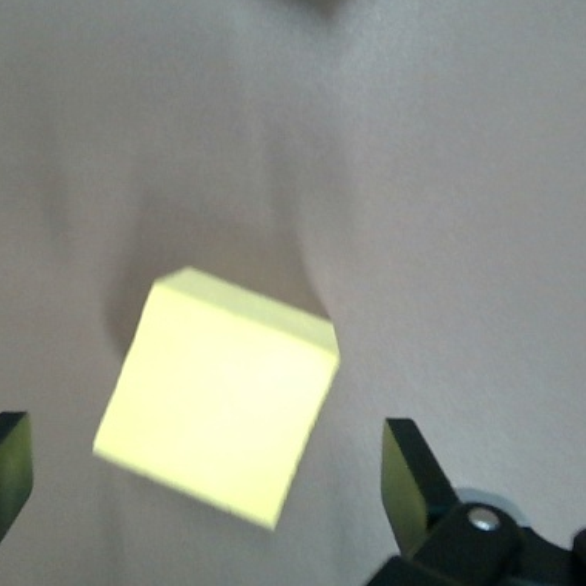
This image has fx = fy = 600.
fingers to the yellow block forward along the tool axis (inches) = 1
